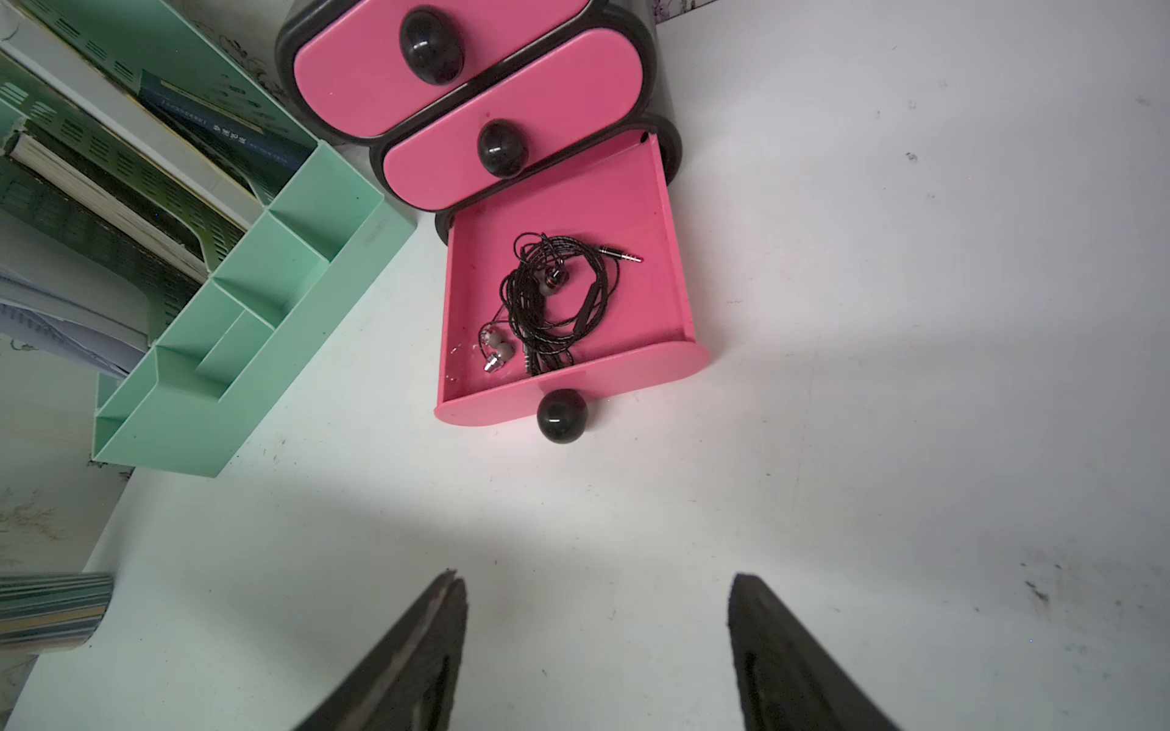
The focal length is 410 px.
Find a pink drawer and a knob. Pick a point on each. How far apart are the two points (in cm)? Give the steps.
Pink drawer: pixel (574, 92), depth ≈ 23.9 cm
Knob: pixel (428, 39), depth ≈ 19.6 cm
Gap in the image plane ≈ 6.9 cm
Depth gap = 23.9 - 19.6 = 4.3 cm
Distance = √(gap in the image plane² + depth gap²) = √(6.9² + 4.3²) = 8.1 cm
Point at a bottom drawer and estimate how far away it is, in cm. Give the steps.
Location: (599, 199)
Edges: (445, 305), (677, 249)
Size in pixels = √((677 - 445)² + (305 - 249)²) = 239 px
True size ≈ 17.1 cm
Depth = focal length × true size / size in pixels = 410 × 17.1 / 239 = 29.3 cm
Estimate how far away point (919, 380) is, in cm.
19.6
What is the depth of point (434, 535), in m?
0.283
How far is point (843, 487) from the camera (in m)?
0.193
